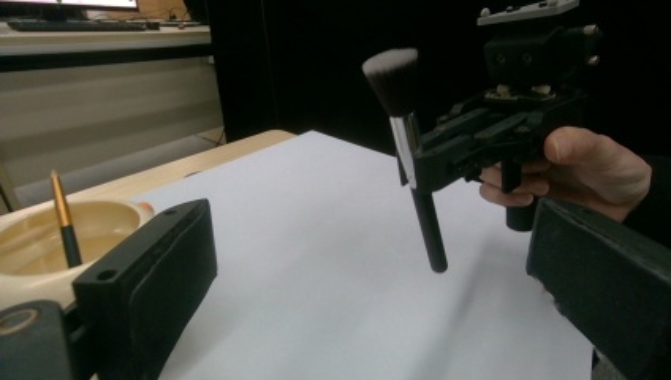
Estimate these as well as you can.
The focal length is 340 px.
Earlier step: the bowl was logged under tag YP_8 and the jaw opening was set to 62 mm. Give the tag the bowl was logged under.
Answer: YP_8
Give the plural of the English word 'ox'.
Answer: Oxen
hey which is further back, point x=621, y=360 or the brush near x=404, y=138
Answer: the brush near x=404, y=138
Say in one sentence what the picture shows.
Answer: A hand-held black gripper holds a brush over a white-covered table, with a cream bowl at the left and another gripper's open jaws in the foreground.
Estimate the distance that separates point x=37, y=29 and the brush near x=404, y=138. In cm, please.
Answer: 161.4 centimetres
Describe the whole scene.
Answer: Two dark gripper jaws frame a table with a large white sheet on it, and a cream bowl at the left holds a thin gold and black stick-like object. On the right, a person's hand holds a black mechanical gripper that grips a brush with a black handle, silver collar and dense bristles. A desk with a keyboard and part of a screen is in the background.
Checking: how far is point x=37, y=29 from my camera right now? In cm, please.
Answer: 122.4 centimetres
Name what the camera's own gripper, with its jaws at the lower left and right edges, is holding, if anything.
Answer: Nothing, its jaws are open
